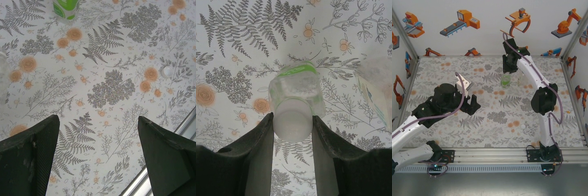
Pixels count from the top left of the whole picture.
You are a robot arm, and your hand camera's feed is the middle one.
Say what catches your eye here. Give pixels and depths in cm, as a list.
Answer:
- small round white plastic cap [293, 125]: 13.2 cm

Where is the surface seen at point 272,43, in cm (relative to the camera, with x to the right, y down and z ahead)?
(-3.4, -8.5, 27.0)

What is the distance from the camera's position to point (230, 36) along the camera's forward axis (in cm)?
27.2

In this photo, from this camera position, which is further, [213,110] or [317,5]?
[213,110]

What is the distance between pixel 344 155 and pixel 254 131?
0.184 feet

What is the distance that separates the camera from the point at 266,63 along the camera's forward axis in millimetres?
282

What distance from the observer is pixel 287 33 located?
26.3 centimetres

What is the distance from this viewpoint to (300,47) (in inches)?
10.56

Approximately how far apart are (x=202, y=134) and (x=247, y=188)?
32.1cm

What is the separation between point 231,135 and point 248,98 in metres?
0.086

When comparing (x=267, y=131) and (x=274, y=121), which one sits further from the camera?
(x=274, y=121)

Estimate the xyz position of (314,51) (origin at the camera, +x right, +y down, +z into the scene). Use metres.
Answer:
(0.032, -0.072, 0.268)

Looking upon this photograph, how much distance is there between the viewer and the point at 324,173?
0.087 meters

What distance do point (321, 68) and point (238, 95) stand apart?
0.489 feet

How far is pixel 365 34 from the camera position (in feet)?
0.832

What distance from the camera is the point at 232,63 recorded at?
0.939 ft

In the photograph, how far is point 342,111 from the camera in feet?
0.980

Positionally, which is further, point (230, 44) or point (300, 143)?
point (300, 143)
